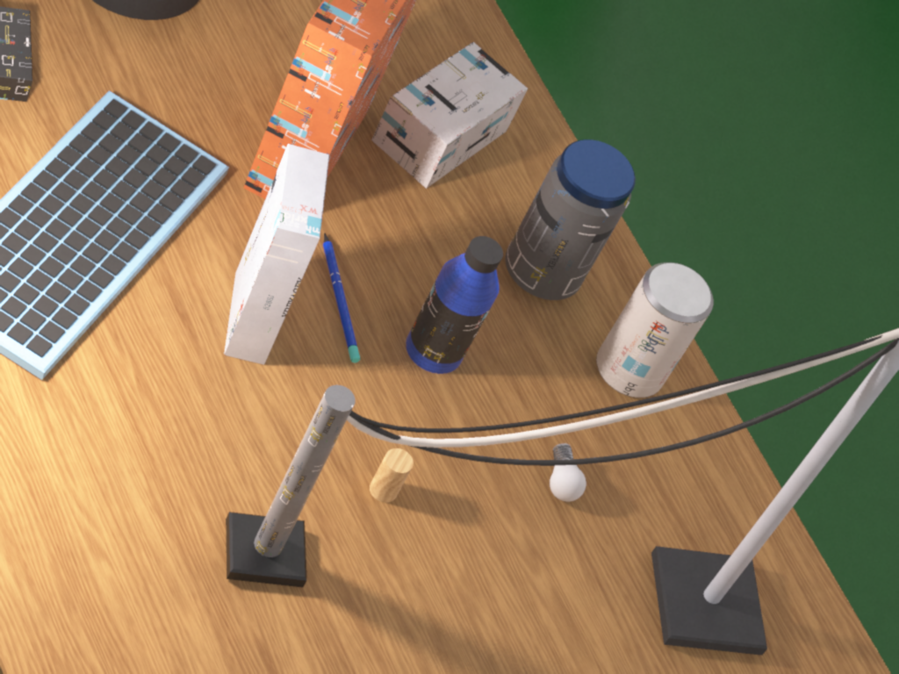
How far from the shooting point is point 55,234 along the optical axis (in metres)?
2.108

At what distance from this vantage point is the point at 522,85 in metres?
2.332

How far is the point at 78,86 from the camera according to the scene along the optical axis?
2241 millimetres

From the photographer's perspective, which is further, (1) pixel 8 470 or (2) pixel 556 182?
(2) pixel 556 182

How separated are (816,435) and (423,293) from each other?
1.418m

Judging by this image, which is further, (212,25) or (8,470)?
(212,25)

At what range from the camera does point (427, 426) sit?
83.96 inches

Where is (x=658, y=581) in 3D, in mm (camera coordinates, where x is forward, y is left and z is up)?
(2101, -177, -208)

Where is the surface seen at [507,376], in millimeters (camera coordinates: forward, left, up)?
(2195, -51, -35)

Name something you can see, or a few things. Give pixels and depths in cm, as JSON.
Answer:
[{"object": "keyboard", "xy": [90, 225], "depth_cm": 212.6}, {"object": "jar", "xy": [570, 219], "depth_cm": 217.5}]

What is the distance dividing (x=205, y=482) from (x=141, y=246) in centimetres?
23.3

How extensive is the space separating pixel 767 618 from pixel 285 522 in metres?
0.451

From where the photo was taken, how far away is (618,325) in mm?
2193

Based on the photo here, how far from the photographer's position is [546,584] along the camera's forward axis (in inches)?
81.58

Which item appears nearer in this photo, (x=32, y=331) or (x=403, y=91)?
(x=32, y=331)

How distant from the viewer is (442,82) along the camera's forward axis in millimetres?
2300

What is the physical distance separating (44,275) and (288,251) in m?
0.225

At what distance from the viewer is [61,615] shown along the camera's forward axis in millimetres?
1908
